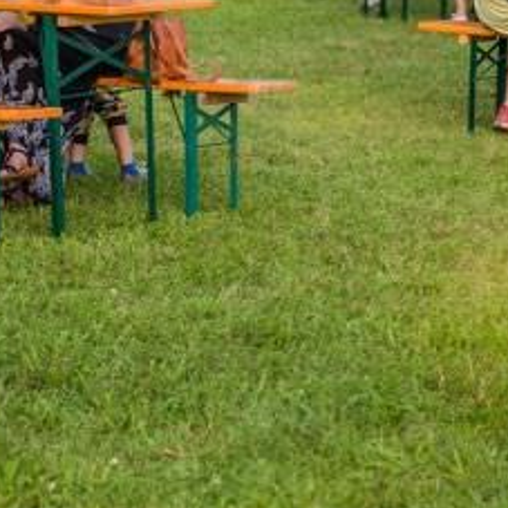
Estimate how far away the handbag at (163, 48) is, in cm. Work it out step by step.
Endpoints: (126, 58), (189, 58)
Real size ≈ 24.6 cm
Apparent size = 189 − 126 = 63 px
Focal length ≈ 2250 px
Depth = focal length × real size ÷ apparent size = 2250 × 24.6 ÷ 63 = 878.6 cm
